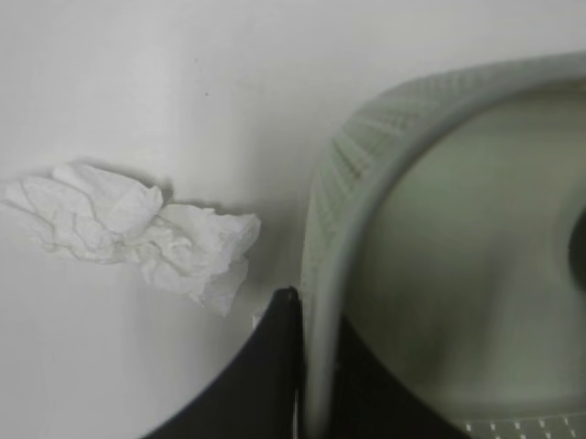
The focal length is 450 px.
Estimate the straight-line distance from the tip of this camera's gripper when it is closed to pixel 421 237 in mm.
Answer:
67

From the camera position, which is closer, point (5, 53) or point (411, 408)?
point (411, 408)

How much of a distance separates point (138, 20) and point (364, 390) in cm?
16.2

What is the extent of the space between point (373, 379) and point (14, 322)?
0.565 ft

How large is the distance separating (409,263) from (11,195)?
15.1 centimetres

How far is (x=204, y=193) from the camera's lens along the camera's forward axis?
0.192 meters

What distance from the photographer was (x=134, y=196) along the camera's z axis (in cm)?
17.5

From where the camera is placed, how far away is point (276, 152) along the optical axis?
0.194m

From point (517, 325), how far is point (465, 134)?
81 millimetres

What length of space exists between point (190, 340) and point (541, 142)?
16.4 cm

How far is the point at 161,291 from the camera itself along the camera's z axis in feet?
0.640

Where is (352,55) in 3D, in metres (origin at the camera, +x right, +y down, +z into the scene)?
(0.024, -0.065, 0.192)

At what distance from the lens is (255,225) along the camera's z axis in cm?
17.5

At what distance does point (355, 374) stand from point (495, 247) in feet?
0.380

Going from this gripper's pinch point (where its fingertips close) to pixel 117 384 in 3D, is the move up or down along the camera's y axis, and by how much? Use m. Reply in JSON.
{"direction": "down", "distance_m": 0.046}

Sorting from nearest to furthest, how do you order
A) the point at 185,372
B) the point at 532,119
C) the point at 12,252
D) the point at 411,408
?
1. the point at 411,408
2. the point at 532,119
3. the point at 12,252
4. the point at 185,372

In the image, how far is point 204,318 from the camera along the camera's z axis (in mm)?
200

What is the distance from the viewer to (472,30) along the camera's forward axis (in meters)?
0.198

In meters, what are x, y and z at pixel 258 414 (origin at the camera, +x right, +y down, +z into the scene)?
(-0.005, 0.031, 0.066)

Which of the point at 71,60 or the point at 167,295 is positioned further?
the point at 167,295

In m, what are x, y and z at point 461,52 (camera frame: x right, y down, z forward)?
(0.073, -0.068, 0.199)

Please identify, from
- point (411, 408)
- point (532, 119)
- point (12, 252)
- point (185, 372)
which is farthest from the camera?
point (185, 372)

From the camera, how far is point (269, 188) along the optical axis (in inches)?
7.71

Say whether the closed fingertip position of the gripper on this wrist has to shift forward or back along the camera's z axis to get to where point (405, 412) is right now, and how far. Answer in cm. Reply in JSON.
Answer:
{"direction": "back", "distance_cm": 5.3}

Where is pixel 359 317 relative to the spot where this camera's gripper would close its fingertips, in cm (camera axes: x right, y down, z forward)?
(2.1, 0.8, 4.4)

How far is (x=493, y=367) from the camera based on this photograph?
0.182m
